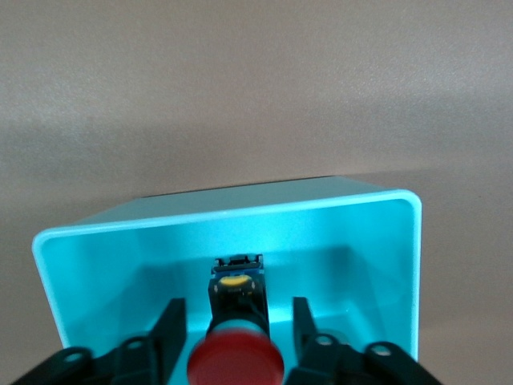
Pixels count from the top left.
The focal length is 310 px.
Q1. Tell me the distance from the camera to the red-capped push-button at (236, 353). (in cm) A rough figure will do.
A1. Roughly 11 centimetres

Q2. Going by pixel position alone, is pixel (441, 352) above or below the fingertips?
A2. Below

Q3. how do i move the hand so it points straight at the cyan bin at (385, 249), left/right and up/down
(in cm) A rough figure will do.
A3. 7 centimetres right, then 4 centimetres up

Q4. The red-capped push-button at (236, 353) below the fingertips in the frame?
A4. Yes

